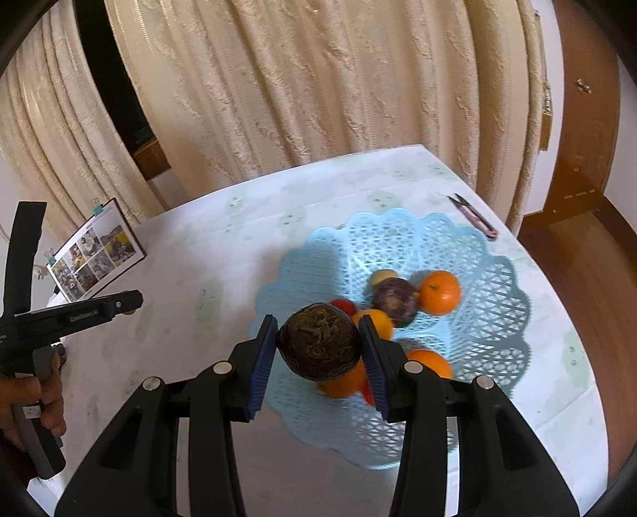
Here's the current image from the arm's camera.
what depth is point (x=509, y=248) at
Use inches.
8.8
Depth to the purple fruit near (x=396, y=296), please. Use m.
0.191
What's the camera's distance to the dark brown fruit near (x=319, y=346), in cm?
10.1
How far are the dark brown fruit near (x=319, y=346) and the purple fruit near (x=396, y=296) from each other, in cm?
11.1
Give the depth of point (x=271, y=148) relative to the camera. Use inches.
26.2
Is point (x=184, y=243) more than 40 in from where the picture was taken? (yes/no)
no
